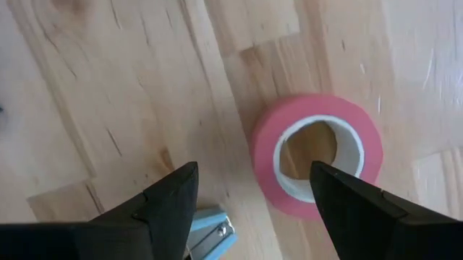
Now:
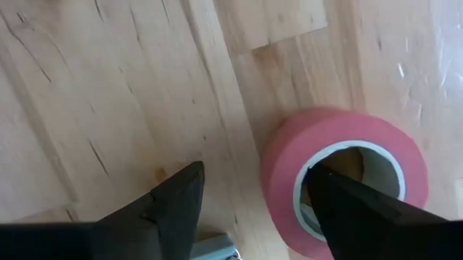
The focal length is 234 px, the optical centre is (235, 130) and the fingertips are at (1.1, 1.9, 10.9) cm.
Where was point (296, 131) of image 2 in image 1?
[273, 111]
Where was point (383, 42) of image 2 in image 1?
[346, 45]
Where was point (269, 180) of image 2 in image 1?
[251, 153]
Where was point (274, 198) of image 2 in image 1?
[259, 169]
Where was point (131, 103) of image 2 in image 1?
[140, 95]
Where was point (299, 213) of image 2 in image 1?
[280, 179]
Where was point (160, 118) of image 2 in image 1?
[164, 108]
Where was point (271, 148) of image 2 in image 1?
[255, 129]
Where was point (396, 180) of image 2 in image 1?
[356, 147]
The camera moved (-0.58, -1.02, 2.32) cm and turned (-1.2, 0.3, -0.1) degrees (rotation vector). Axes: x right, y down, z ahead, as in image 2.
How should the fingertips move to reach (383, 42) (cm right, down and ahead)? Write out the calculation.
Match in image 1: (346, 45)
Lens distortion: small
Corrected for the turn = (346, 45) rotated by (1.2, -0.3, 0.1) degrees = (346, 40)
Disparity in x = 346 - 383 = -37 px
Pixels from centre = 346 - 235 = 111 px
Depth = (focal length × move right - pixels from centre × move ahead) / disparity = (234 × (-0.58) - 111 × 2.32) / (-37) = (-135.72 - 257.52) / (-37) = -393.24 / (-37) = 10.6 cm
Right of the camera = (x - centre x) × depth / focal length = (383 - 235) × 10.6 / 234 = 6.7 cm
Down from the camera = (y - centre y) × depth / focal length = (42 - 130) × 10.6 / 234 = -4.0 cm
Offset = (right, down, depth) - fingertips = (6.7, -4.0, 10.6) - (1.1, 1.9, 10.9) = (5.6, -5.9, -0.3) cm
Between the fingers? no
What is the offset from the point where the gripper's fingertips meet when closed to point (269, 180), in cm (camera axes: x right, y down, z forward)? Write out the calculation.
Match in image 1: (251, 153)
Lens distortion: small
Corrected for the turn = (251, 153) rotated by (1.2, -0.3, 0.1) degrees = (250, 148)
Disparity in y = 148 - 180 = -32 px
Pixels from centre = 148 - 130 = 18 px
Depth = (focal length × move down - pixels from centre × move ahead) / disparity = (234 × (-1.02) - 18 × 2.32) / (-32) = (-238.68 - 41.76) / (-32) = -280.44 / (-32) = 8.8 cm
Right of the camera = (x - centre x) × depth / focal length = (269 - 235) × 8.8 / 234 = 1.3 cm
Down from the camera = (y - centre y) × depth / focal length = (180 - 130) × 8.8 / 234 = 1.9 cm
Offset = (right, down, depth) - fingertips = (1.3, 1.9, 8.8) - (1.1, 1.9, 10.9) = (0.2, 0.0, -2.1) cm
Between the fingers? yes
